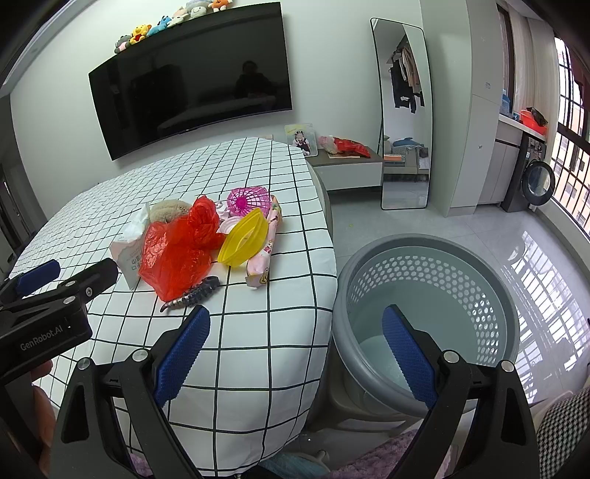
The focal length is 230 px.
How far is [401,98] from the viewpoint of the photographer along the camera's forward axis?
1.13 metres

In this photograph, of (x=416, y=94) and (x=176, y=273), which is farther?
(x=416, y=94)

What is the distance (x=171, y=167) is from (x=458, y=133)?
163.2cm

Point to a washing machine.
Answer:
(534, 180)

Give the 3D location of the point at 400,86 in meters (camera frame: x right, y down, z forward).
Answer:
(0.689, -1.092, 1.085)

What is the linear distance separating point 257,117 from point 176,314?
1448 mm

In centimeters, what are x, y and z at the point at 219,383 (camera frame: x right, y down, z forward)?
(-6.5, 11.2, 16.0)

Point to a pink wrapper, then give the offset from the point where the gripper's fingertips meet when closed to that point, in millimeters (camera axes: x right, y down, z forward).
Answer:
[263,258], offset (-35, -29, 103)

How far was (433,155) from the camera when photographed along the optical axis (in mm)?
1383

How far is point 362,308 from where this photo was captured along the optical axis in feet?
1.19

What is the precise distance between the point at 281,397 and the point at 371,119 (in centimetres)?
167.4

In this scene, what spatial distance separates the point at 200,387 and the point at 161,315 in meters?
0.10

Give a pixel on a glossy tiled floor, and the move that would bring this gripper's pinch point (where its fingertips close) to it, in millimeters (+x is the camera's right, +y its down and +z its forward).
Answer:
(461, 221), offset (1287, -269, 1288)

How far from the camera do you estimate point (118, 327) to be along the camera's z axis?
20.2 centimetres

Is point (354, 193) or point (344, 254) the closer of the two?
point (344, 254)

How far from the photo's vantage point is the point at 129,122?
1069 millimetres

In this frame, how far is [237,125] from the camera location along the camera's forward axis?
1.32 meters

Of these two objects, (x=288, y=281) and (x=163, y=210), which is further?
(x=163, y=210)

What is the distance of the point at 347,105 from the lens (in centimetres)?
127.5

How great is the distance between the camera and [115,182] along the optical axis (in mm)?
643

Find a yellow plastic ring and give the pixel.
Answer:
(245, 237)

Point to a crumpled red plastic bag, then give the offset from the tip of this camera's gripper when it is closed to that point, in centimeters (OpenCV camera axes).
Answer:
(177, 251), offset (-12.7, -3.7, 8.8)

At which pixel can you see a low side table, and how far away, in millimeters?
(350,166), 1362 millimeters
